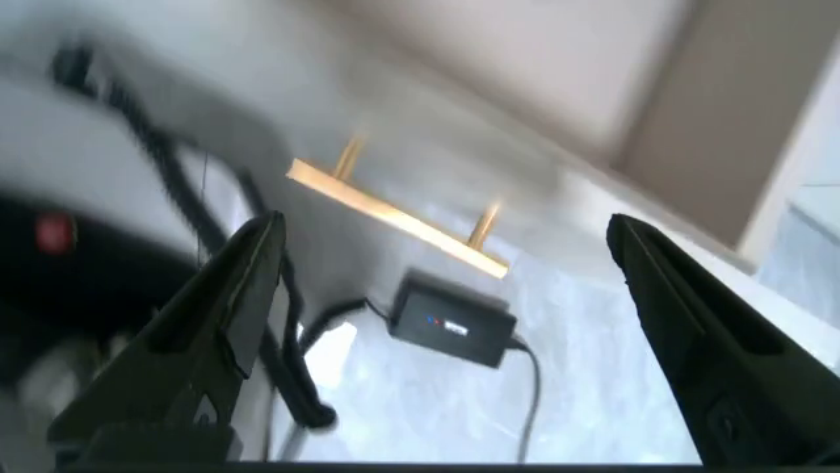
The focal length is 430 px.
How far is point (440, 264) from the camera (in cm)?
78.1
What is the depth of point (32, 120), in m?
0.401
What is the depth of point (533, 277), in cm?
82.4
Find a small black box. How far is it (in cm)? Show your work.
Position in the image: (453, 321)
Edges: (394, 300), (510, 339)
Size in the image = √((510 − 394)² + (339 − 300)²) = 122 px
Actual size ≈ 23.7 cm
Distance from the camera = focal length × actual size / size in the image = 430 × 23.7 / 122 = 83.5 cm
